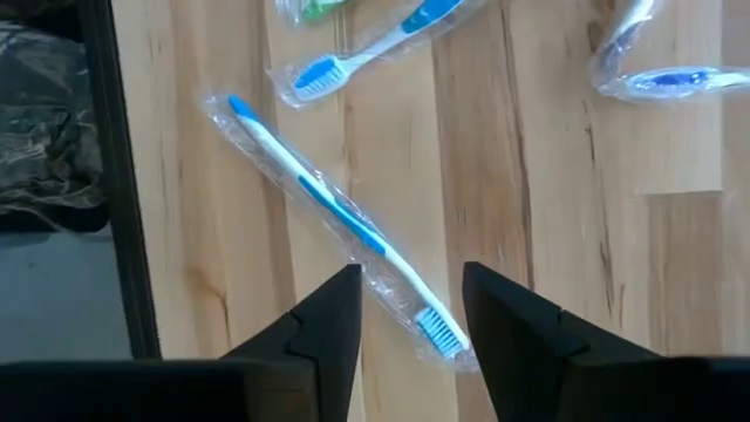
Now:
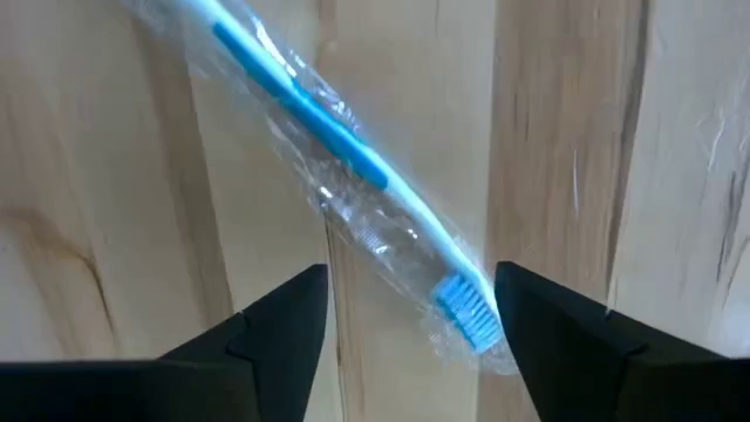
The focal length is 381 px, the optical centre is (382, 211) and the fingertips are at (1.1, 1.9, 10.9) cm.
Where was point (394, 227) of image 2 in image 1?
[392, 278]
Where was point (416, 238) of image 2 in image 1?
[405, 286]
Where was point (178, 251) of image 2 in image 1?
[270, 293]
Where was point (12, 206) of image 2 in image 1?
[190, 268]
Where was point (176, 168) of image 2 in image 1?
[274, 245]
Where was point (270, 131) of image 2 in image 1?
[323, 225]
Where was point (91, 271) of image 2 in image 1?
[223, 304]
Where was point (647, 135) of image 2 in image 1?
[538, 220]
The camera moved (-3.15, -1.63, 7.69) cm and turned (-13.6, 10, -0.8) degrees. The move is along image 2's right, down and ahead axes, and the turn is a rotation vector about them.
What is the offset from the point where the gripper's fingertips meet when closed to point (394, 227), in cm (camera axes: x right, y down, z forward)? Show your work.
Same point in image 1: (392, 278)
Lens distortion: small
Corrected for the turn = (392, 278) rotated by (13.6, -10, 0.8) degrees = (325, 187)
Shift in x = 325 - 394 = -69 px
Pixels from centre = 325 - 382 = -57 px
Depth = (focal length * move right - pixels from centre * move ahead) / shift = (381 * (-3.15) - (-57) * 7.69) / (-69) = (-1200.15 - (-438.33)) / (-69) = -761.82 / (-69) = 11.0 cm
Right of the camera = (x - centre x) * depth / focal length = (394 - 382) * 11.0 / 381 = 0.3 cm
Down from the camera = (y - centre y) * depth / focal length = (227 - 211) * 11.0 / 381 = 0.5 cm
From the fingertips = (right, down, depth) - fingertips = (0.3, 0.5, 11.0) - (1.1, 1.9, 10.9) = (-0.8, -1.4, 0.1) cm
Would closing now pinch that exact spot? maybe
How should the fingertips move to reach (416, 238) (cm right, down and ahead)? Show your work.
Same point in image 1: (405, 286)
Lens distortion: small
Corrected for the turn = (405, 286) rotated by (13.6, -10, 0.8) degrees = (338, 194)
Shift in x = 338 - 416 = -78 px
Pixels from centre = 338 - 382 = -44 px
Depth = (focal length * move right - pixels from centre * move ahead) / shift = (381 * (-3.15) - (-44) * 7.69) / (-78) = (-1200.15 - (-338.36)) / (-78) = -861.79 / (-78) = 11.0 cm
Right of the camera = (x - centre x) * depth / focal length = (416 - 382) * 11.0 / 381 = 1.0 cm
Down from the camera = (y - centre y) * depth / focal length = (238 - 211) * 11.0 / 381 = 0.8 cm
From the fingertips = (right, down, depth) - fingertips = (1.0, 0.8, 11.0) - (1.1, 1.9, 10.9) = (-0.1, -1.1, 0.1) cm
Would closing now pinch that exact spot? maybe
